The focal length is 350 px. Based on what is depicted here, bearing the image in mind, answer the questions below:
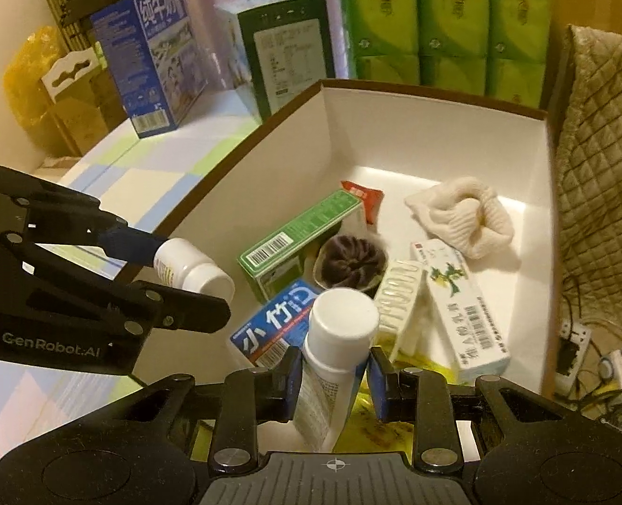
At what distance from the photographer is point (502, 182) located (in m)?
0.34

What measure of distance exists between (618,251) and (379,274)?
1.698 feet

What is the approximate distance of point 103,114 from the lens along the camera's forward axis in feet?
3.65

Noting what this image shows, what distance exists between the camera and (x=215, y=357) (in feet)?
0.92

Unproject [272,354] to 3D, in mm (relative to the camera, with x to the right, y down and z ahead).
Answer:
(-28, 73, 248)

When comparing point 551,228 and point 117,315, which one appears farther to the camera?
point 551,228

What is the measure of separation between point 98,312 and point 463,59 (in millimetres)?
430

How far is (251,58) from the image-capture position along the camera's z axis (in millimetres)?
433

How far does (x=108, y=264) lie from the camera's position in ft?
1.32

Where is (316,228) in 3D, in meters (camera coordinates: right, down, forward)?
(0.005, -0.019, 0.291)

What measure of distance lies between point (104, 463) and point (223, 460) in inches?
0.92

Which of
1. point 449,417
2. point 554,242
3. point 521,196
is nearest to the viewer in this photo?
point 449,417

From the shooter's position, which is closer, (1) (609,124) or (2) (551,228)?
(2) (551,228)

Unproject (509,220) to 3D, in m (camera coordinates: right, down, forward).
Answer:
(0.169, -0.029, 0.270)

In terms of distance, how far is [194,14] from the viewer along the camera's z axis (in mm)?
1426

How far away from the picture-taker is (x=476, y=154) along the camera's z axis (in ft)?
1.11

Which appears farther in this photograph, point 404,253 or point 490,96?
point 490,96

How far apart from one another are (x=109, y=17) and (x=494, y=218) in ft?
2.12

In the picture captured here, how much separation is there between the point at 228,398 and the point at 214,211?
0.709 feet

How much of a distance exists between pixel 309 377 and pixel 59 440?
99mm

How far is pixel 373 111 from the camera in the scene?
36.3 cm

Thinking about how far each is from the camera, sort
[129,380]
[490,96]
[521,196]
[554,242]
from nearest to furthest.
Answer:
[554,242]
[129,380]
[521,196]
[490,96]

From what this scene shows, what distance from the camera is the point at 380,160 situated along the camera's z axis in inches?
16.11
